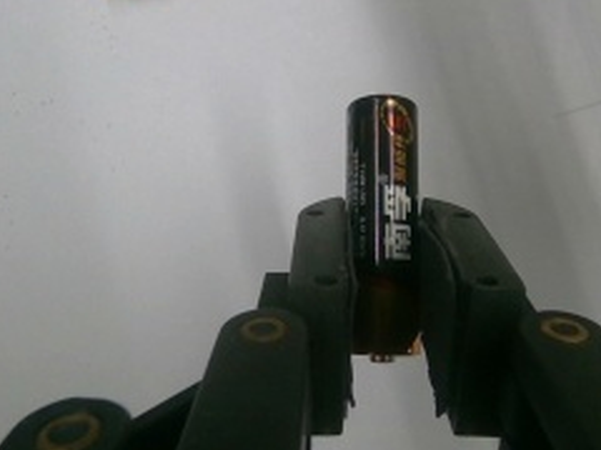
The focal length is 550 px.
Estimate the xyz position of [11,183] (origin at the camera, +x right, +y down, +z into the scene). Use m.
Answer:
(-0.085, -0.012, 0.166)

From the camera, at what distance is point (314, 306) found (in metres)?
0.077

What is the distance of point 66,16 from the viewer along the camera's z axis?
17.2cm

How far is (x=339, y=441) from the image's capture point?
0.154m

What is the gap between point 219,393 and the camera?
61 millimetres

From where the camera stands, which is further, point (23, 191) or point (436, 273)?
point (23, 191)

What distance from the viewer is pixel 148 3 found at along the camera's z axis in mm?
172

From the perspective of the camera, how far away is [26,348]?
160 mm

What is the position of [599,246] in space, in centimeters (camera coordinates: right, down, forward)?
(9.1, 0.6, 15.9)

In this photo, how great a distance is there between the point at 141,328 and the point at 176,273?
0.061 feet

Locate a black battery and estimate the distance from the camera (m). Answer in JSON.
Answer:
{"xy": [386, 188], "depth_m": 0.100}

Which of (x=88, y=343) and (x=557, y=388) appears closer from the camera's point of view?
(x=557, y=388)

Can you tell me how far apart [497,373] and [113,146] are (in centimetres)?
13.1

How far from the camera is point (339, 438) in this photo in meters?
0.154

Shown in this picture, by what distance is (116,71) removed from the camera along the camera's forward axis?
17.0cm

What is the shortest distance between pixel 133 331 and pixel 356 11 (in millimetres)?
118

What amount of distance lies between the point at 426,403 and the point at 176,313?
7.7cm
